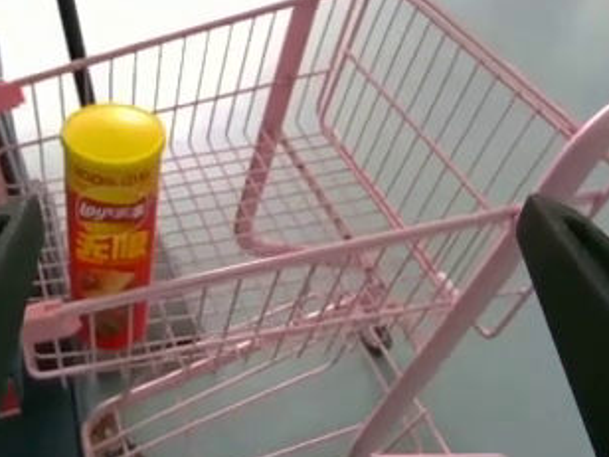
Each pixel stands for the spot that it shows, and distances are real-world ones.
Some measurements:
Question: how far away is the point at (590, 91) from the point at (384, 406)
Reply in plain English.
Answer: About 180.3 cm.

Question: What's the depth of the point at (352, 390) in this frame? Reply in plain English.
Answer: It's roughly 126.0 cm from the lens.

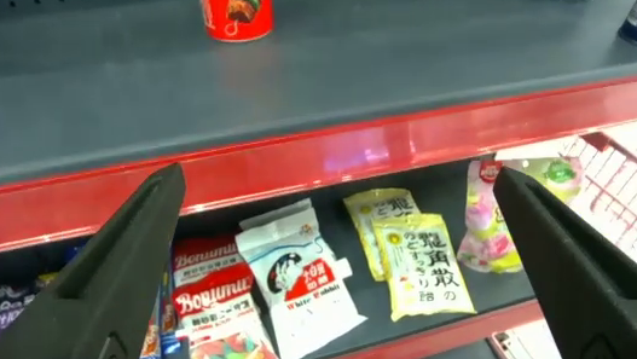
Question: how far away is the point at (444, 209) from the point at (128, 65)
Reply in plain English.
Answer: About 60.1 cm.

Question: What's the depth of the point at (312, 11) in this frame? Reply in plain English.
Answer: It's roughly 43.2 cm from the lens.

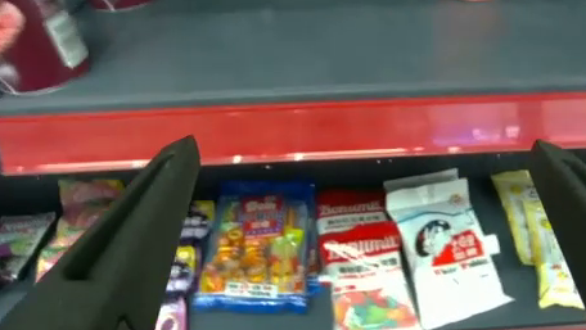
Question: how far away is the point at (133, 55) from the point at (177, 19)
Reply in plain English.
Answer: About 6.8 cm.

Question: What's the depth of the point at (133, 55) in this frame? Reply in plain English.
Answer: It's roughly 35.3 cm from the lens.

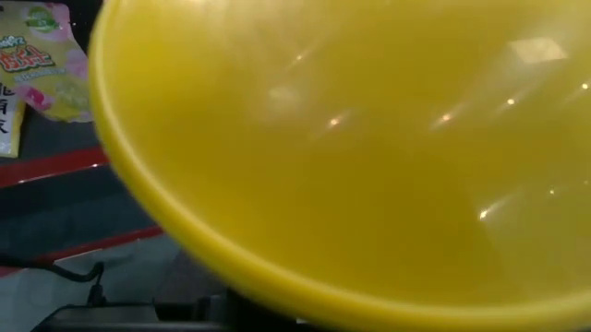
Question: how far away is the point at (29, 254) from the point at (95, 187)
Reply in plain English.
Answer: About 23.9 cm.

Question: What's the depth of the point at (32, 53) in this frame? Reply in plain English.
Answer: It's roughly 44.3 cm from the lens.

